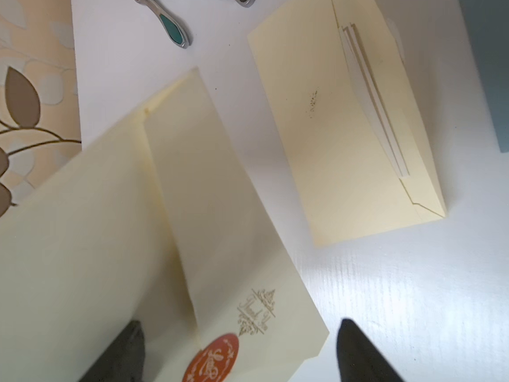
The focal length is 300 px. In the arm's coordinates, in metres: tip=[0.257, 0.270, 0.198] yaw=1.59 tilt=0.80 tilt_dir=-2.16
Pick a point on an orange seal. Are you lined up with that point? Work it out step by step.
Orange seal: at (211, 365)
Where the gripper would land if lowered vertically: (393, 230)
Error right in the image ≈ -0.024 m
Error up in the image ≈ -0.025 m
Image right, in the arm's axes = (cos(yaw), sin(yaw)) = (cos(1.59), sin(1.59)) = (-0.019, 1.000)
Image up, in the arm's axes = (-sin(yaw), cos(yaw)) = (-1.000, -0.019)
Move = error right × image right + error up × image up = -0.024 × (-0.019, 1.000) + (-0.025) × (-1.000, -0.019) = (0.025, -0.024) m
Goal = tip + move = (0.257, 0.270) + (0.025, -0.024) = (0.282, 0.246) m
Length of the move = √(0.025² + (-0.024)²) = 0.035 m
Lined up (within 0.02 m)? 0.035 ≥ 0.02, so no
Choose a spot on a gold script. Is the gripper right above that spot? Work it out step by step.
Gold script: at (257, 312)
Where the gripper would land if lowered vertically: (393, 230)
Error right in the image ≈ -0.019 m
Error up in the image ≈ -0.012 m
Image right, in the arm's axes = (cos(yaw), sin(yaw)) = (cos(1.59), sin(1.59)) = (-0.019, 1.000)
Image up, in the arm's axes = (-sin(yaw), cos(yaw)) = (-1.000, -0.019)
Move = error right × image right + error up × image up = -0.019 × (-0.019, 1.000) + (-0.012) × (-1.000, -0.019) = (0.012, -0.019) m
Goal = tip + move = (0.257, 0.270) + (0.012, -0.019) = (0.269, 0.251) m
Length of the move = √(0.012² + (-0.019)²) = 0.022 m
Lined up (within 0.02 m)? 0.022 ≥ 0.02, so no
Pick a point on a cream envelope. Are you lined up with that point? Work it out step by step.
Cream envelope: at (10, 300)
Where the gripper would land if lowered vertically: (393, 230)
Error right in the image ≈ -0.035 m
Error up in the image ≈ 0.019 m, ignoring height (the point only appears below the landing spot because of the viewpoint)
Image right, in the arm's axes = (cos(yaw), sin(yaw)) = (cos(1.59), sin(1.59)) = (-0.019, 1.000)
Image up, in the arm's axes = (-sin(yaw), cos(yaw)) = (-1.000, -0.019)
Move = error right × image right + error up × image up = -0.035 × (-0.019, 1.000) + 0.019 × (-1.000, -0.019) = (-0.018, -0.035) m
Goal = tip + move = (0.257, 0.270) + (-0.018, -0.035) = (0.239, 0.235) m
Length of the move = √((-0.018)² + (-0.035)²) = 0.039 m
Lined up (within 0.02 m)? 0.039 ≥ 0.02, so no
